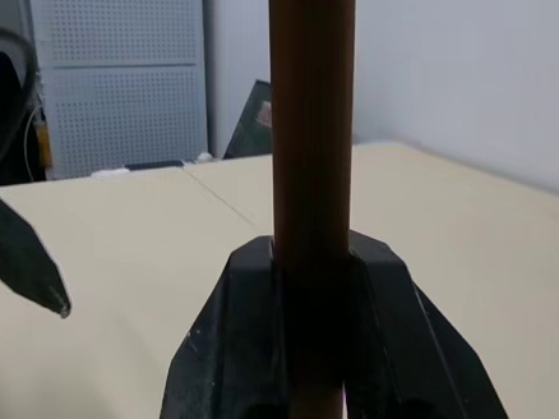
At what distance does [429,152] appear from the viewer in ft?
2.730

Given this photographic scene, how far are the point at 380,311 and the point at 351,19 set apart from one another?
0.040m

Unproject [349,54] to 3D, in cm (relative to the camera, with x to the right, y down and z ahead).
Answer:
(1.0, -2.2, 7.1)

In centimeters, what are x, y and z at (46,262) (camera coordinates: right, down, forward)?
(-8.7, 2.0, 18.4)

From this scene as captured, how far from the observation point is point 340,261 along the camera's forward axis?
7.8cm

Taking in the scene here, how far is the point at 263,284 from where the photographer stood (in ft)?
0.243

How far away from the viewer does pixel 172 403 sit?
61 millimetres

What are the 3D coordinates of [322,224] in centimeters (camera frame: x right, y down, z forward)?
(0.6, 0.2, 7.6)

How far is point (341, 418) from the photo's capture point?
0.296 feet

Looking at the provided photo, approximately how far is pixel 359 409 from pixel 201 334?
0.025 m

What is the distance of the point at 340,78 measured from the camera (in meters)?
0.071

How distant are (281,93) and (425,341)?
39 millimetres

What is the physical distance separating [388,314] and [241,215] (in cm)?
50.0

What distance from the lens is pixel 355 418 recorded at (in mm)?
76

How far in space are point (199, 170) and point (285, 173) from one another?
646 millimetres

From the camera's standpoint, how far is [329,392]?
8.5 cm

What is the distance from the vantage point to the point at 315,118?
71 mm
